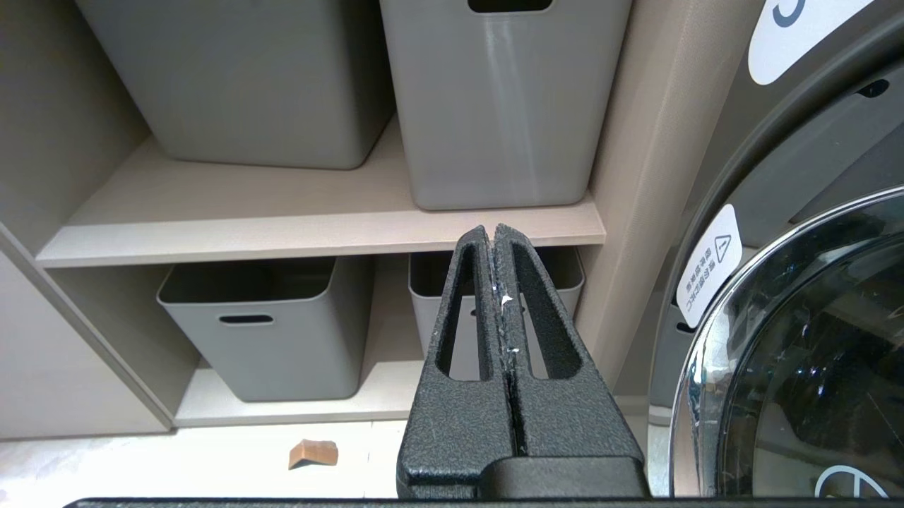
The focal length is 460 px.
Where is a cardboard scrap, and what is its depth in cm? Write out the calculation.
Pixel: (312, 452)
Opposite edges: (289, 455), (337, 450)
Size in pixels = √((337 − 289)² + (455 − 450)²) = 48 px
Physical size ≈ 8.4 cm
Depth = focal length × physical size / size in pixels = 460 × 8.4 / 48 = 80.5 cm
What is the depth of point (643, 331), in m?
0.585
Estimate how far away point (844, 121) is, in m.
0.220
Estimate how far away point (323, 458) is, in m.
0.809
